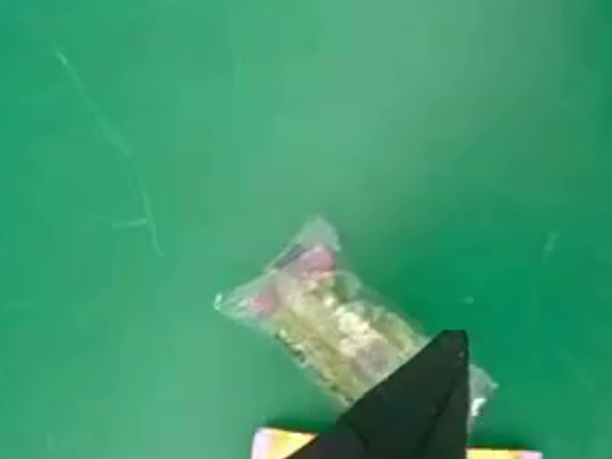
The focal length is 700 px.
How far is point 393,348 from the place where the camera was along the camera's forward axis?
187 millimetres

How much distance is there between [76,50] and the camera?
0.679 ft

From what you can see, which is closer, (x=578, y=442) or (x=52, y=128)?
(x=578, y=442)

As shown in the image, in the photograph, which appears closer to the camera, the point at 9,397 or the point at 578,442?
the point at 578,442

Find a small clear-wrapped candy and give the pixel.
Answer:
[324, 304]

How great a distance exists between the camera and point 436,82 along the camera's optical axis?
0.19 meters

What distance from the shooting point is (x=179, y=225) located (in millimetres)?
202

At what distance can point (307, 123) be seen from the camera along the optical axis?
19.8 cm

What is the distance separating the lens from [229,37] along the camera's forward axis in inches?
7.94

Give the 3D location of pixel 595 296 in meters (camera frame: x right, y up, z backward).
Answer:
(0.082, -0.019, -0.187)

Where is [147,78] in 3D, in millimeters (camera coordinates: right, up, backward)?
(-41, 41, -204)

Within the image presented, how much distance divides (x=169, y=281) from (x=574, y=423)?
120 millimetres

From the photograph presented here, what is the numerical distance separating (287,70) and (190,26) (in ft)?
0.09

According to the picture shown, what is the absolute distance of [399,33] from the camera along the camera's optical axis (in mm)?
195

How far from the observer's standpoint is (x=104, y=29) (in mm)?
206

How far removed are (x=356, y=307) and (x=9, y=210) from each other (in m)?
0.10
